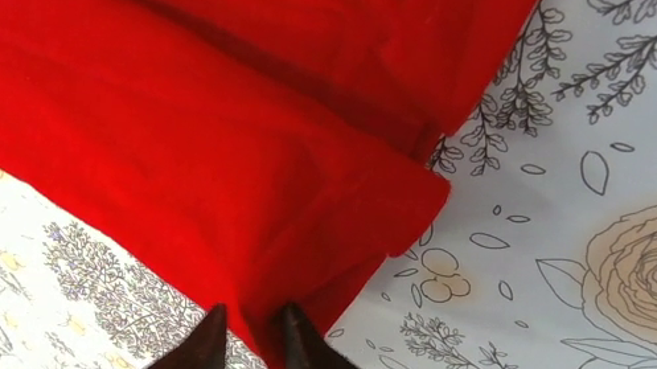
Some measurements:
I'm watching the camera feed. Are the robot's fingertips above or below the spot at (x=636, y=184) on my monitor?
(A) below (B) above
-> (A)
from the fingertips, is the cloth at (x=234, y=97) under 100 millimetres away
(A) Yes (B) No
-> (A)
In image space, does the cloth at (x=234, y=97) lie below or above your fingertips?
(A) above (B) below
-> (A)
